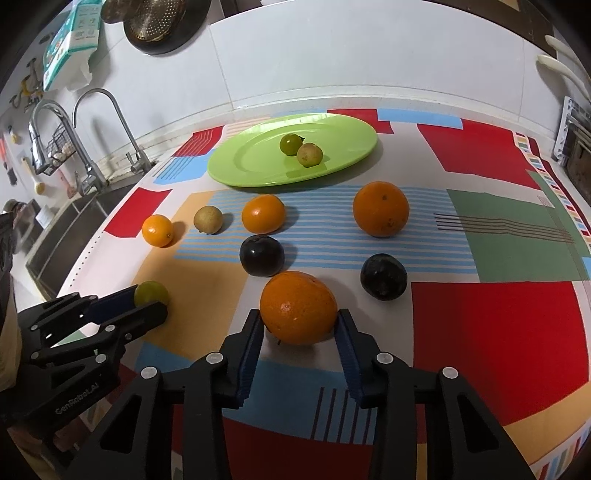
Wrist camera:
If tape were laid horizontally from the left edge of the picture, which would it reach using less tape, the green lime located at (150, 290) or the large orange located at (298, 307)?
the green lime
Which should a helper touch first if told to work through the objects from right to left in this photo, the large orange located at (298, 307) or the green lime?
the large orange
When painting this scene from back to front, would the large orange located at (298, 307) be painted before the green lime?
no
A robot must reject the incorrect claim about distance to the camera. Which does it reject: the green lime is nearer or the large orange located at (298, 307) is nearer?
the green lime is nearer
